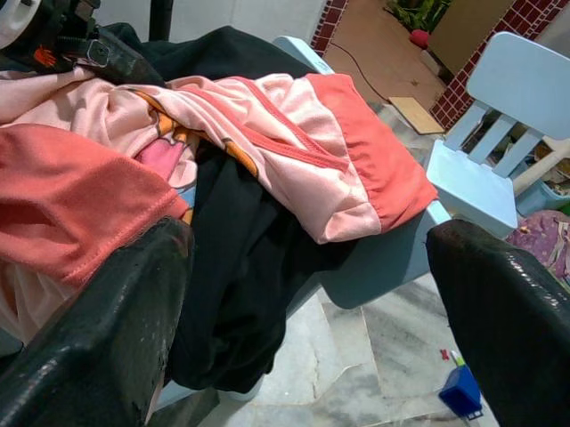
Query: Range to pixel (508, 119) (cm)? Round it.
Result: 114 centimeters
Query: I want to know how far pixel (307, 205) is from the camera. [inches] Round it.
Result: 10 inches
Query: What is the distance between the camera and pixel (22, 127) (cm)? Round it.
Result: 19 centimeters
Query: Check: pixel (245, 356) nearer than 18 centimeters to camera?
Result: Nope
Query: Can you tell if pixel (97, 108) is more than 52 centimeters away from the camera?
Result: Nope
